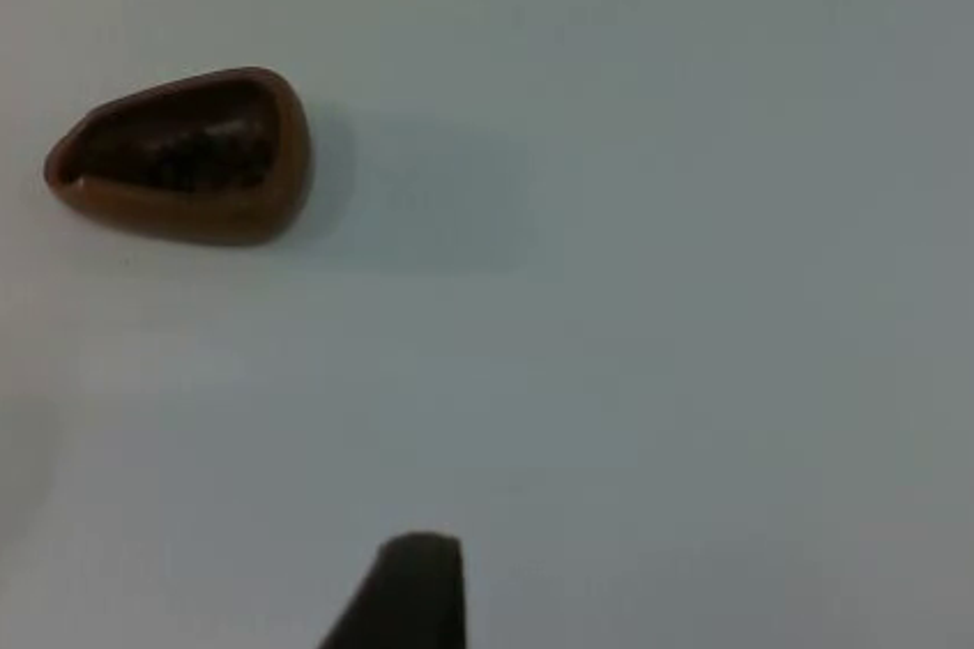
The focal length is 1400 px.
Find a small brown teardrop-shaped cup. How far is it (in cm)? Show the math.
Position in the image: (201, 157)
Opposite edges: (49, 156), (309, 156)
Apparent size = 309 − 49 = 260 px
True size ≈ 9.3 cm
Depth = focal length × true size / apparent size = 1400 × 9.3 / 260 = 50.1 cm
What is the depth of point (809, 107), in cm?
54.4
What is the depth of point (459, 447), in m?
0.448
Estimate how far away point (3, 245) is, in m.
0.510
